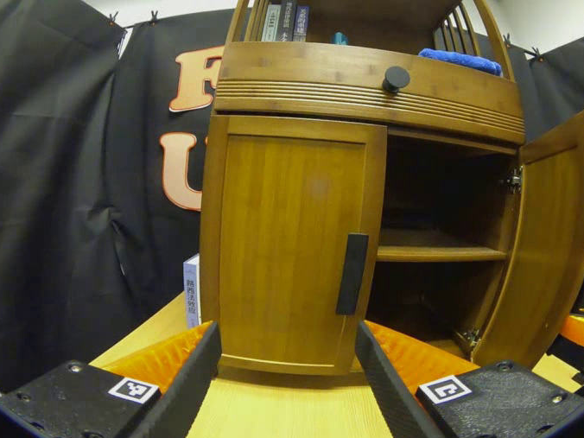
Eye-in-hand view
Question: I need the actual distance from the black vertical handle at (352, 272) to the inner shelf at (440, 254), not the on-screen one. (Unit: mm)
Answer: 180 mm

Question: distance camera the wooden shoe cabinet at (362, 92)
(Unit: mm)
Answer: 381 mm

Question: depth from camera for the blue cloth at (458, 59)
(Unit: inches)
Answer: 15 in

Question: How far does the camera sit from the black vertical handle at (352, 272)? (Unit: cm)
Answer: 39 cm

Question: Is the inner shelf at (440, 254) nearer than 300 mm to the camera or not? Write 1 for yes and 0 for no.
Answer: 0

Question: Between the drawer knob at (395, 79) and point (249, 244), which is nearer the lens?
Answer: the drawer knob at (395, 79)

